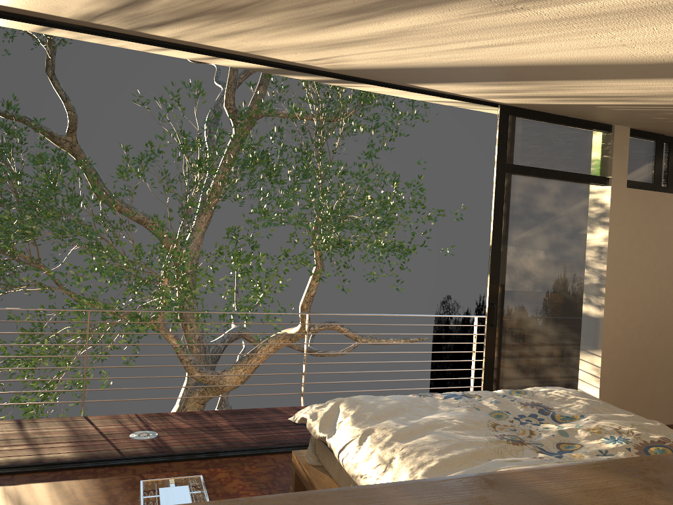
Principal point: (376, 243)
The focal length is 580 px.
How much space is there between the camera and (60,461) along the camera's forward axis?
132 inches

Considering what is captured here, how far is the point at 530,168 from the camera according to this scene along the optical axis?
4.43 m

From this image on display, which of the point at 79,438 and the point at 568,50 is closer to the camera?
the point at 568,50

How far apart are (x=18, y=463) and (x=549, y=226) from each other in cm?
384

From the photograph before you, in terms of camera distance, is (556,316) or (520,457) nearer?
(520,457)

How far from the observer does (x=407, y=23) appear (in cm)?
227

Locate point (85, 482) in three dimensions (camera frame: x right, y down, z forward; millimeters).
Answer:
(-1564, 1279, 3115)

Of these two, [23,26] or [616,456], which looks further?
[23,26]

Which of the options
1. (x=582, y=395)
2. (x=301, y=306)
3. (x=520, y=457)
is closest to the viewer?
(x=520, y=457)

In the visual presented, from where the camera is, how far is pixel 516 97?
3.89m

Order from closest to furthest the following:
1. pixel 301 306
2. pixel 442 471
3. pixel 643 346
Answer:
pixel 442 471, pixel 643 346, pixel 301 306

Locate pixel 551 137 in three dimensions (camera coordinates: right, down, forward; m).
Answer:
(1.35, -0.82, 4.51)

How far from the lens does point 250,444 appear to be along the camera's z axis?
3.82 m

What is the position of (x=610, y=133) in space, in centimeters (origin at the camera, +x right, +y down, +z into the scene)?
(190, -90, 473)

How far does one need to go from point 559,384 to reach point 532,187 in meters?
1.56

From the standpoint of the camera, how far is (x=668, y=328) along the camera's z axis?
16.3ft

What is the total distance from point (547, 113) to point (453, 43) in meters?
2.19

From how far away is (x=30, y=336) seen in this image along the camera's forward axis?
24.5 feet

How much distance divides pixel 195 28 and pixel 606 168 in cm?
334

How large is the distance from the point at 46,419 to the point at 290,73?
300 centimetres

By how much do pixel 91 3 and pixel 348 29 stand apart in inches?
47.1

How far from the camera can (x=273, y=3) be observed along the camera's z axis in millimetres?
2228

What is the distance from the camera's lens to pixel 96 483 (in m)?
3.11
